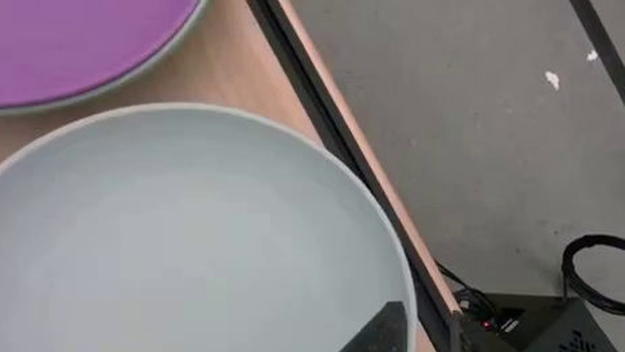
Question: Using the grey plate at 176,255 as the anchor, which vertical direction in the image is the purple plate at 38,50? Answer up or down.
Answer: up

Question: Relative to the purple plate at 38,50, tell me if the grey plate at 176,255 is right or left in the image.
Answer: right

